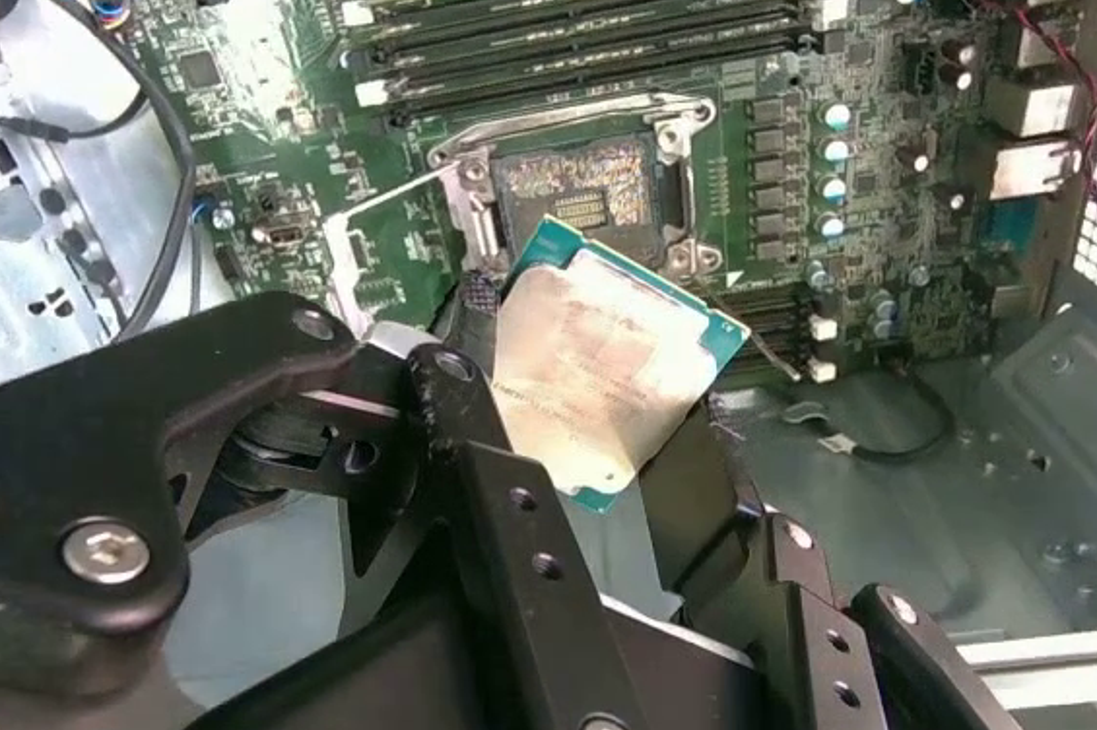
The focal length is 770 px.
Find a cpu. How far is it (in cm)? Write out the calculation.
Pixel: (597, 377)
Edge pixels: (497, 318), (679, 422)
Size in the image = sqrt((679 - 497)**2 + (422 - 318)**2) = 210 px
True size ~ 4.1 cm
Depth = focal length * true size / size in the image = 770 * 4.1 / 210 = 15.0 cm
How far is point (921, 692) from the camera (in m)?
0.099
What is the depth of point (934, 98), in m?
0.264
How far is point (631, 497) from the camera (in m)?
0.292
